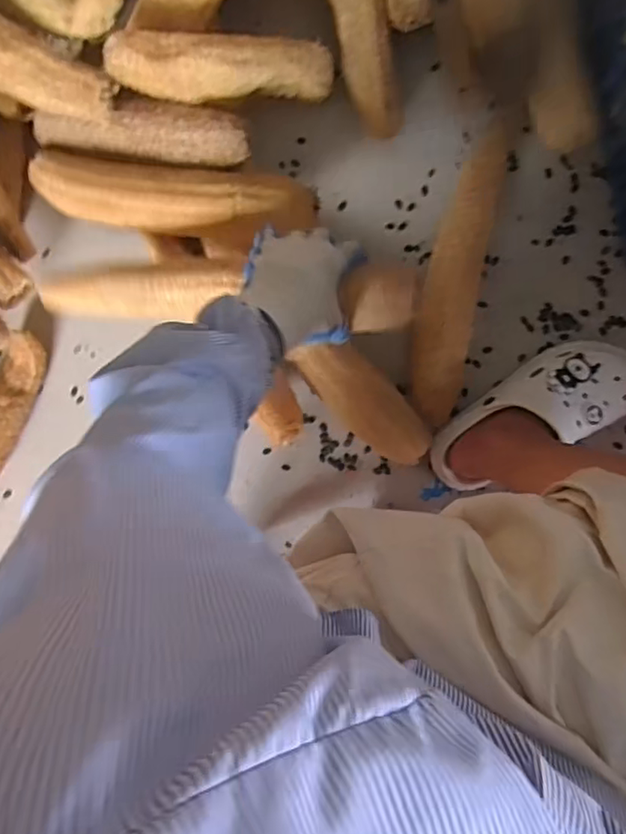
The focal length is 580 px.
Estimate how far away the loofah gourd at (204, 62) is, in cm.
63.7
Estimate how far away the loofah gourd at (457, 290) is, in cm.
70.9
